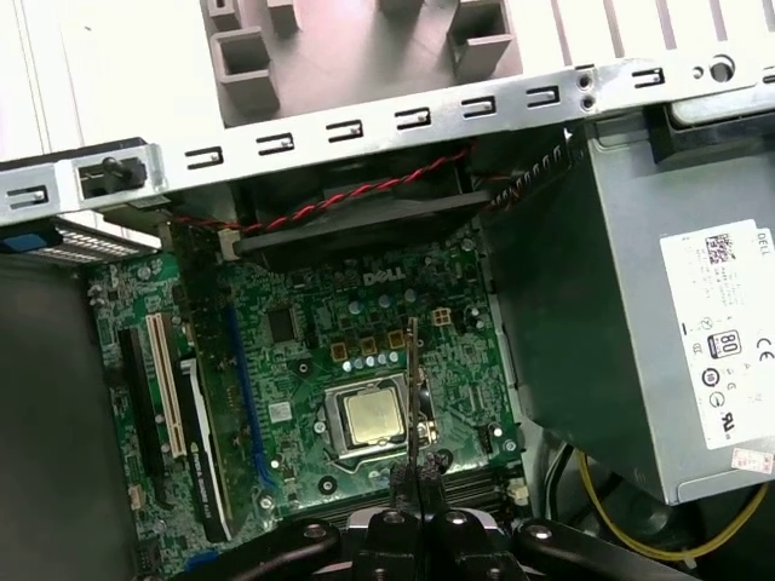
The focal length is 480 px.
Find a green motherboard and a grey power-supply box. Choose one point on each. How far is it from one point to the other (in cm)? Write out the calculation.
Green motherboard: at (283, 366), depth ≈ 30.2 cm
Grey power-supply box: at (633, 266), depth ≈ 17.1 cm
Difference across the image ≈ 16.2 cm
Depth difference = 30.2 − 17.1 = 13.1 cm
Total distance = √(difference across the image² + depth difference²) = √(16.2² + 13.1²) = 20.8 cm
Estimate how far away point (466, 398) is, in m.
0.309
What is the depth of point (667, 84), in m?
0.160
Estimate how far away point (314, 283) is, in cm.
30.5
